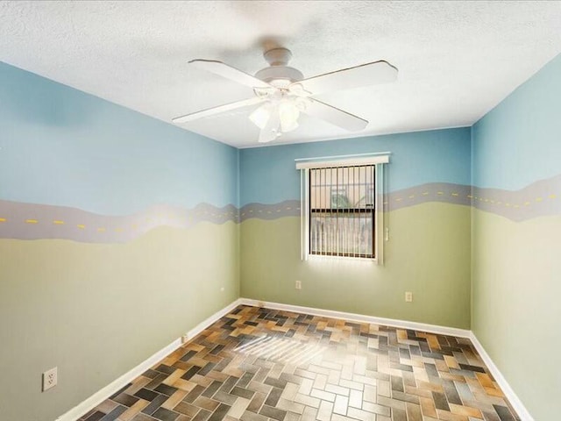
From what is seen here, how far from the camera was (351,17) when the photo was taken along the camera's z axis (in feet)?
4.23

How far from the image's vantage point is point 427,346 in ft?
9.71

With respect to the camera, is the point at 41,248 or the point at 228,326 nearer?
the point at 41,248

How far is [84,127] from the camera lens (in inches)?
83.9

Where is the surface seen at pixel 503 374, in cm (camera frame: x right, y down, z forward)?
(183, 135, 229)

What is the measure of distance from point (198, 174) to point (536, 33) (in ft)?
9.97

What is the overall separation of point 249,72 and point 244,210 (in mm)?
2549

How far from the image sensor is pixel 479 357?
9.02 feet

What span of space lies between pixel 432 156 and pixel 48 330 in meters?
3.91

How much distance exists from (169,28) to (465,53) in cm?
164

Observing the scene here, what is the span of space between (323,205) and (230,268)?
1.61 meters

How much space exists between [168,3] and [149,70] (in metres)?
0.72

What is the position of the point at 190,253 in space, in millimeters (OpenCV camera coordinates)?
(-1046, 505, 3244)

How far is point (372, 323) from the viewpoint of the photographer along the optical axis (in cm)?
354

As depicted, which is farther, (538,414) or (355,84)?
(538,414)

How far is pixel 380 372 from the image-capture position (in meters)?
2.53

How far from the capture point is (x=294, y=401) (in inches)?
85.4

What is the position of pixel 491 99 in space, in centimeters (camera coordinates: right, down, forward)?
(176, -92, 232)

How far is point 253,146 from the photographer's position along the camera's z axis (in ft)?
13.3

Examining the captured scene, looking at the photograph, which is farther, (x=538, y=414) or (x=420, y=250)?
(x=420, y=250)

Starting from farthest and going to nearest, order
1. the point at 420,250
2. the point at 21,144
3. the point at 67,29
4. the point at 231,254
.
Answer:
1. the point at 231,254
2. the point at 420,250
3. the point at 21,144
4. the point at 67,29

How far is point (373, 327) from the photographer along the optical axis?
3.43 m

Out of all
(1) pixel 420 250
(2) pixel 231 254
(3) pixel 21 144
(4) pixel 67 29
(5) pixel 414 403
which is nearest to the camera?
(4) pixel 67 29
